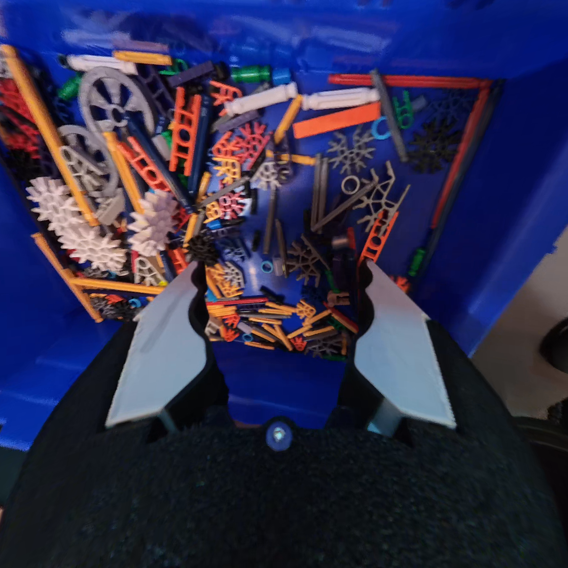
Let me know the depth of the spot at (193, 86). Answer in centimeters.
11.5

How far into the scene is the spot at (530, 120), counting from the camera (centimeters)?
8.6

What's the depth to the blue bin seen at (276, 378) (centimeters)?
18.6

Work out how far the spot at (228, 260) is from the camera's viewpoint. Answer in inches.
6.6

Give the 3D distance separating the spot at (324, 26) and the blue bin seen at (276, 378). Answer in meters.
0.191

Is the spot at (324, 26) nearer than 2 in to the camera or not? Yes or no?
No.

